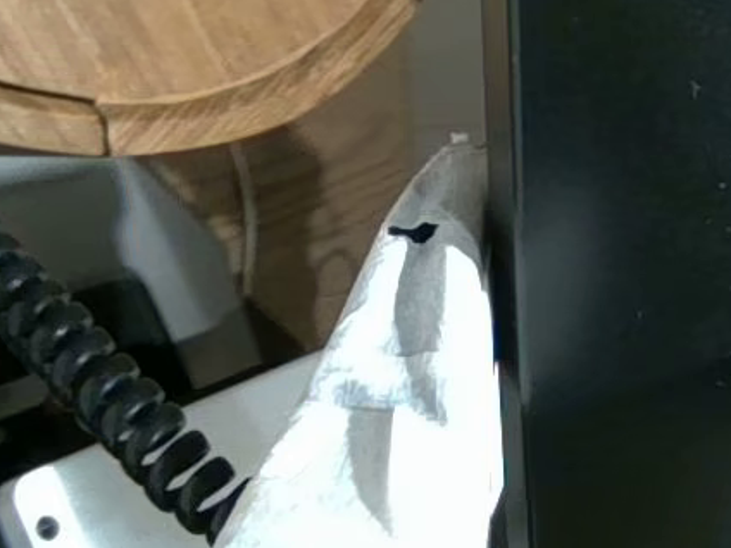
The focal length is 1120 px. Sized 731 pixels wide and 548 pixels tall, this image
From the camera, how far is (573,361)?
0.414 ft

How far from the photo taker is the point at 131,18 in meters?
0.369

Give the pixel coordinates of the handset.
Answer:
[693,119]

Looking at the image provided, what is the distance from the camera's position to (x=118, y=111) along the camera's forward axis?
0.363 metres

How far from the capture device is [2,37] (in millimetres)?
340

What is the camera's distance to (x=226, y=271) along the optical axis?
0.850m

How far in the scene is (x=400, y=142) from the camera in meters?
1.320

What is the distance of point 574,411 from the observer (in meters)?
0.130
